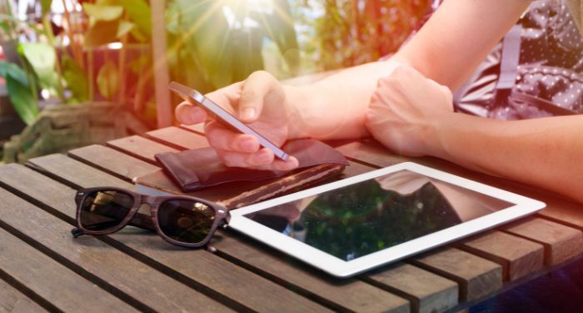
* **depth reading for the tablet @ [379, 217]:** 112.1 cm
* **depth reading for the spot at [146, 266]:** 105.3 cm
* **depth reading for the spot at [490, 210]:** 113.7 cm
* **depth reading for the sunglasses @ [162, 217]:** 110.8 cm
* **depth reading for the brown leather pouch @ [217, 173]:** 124.1 cm
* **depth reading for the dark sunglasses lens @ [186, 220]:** 110.1 cm
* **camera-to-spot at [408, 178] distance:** 123.8 cm
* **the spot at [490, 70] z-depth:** 173.9 cm
